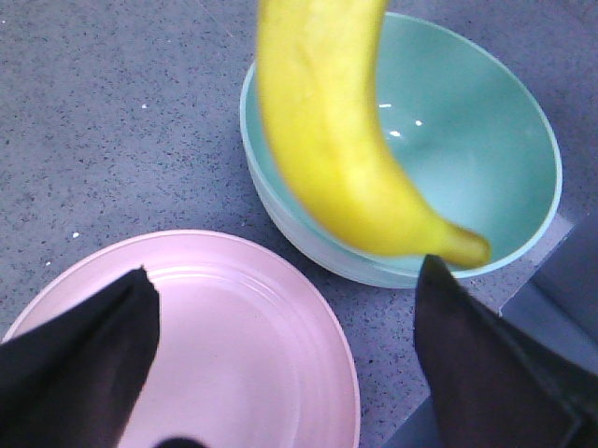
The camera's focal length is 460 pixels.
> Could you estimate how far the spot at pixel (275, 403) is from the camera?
27.2cm
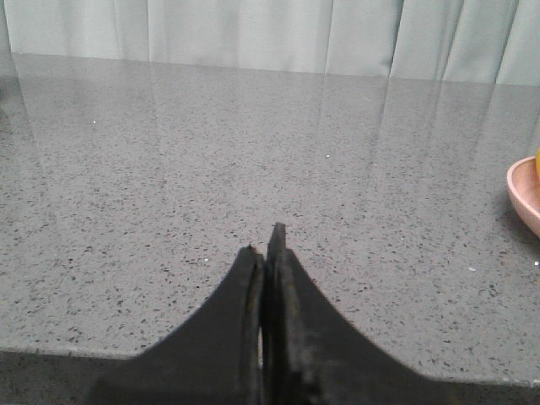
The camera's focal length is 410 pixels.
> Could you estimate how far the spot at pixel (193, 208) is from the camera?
29.8cm
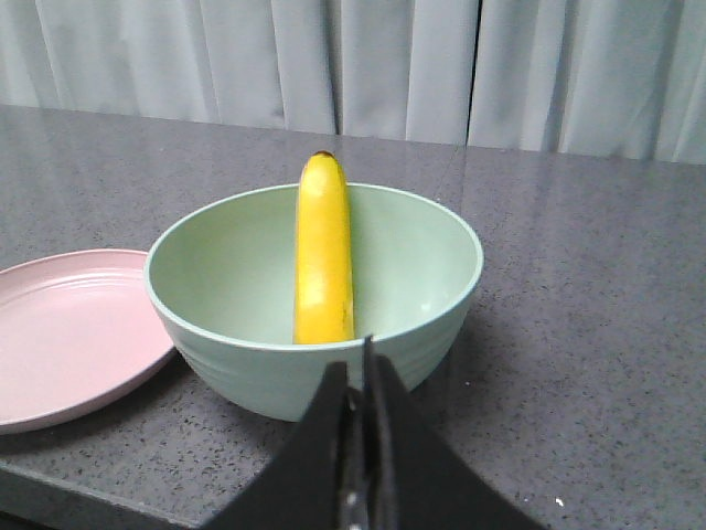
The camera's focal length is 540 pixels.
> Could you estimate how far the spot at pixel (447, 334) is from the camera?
28.7cm
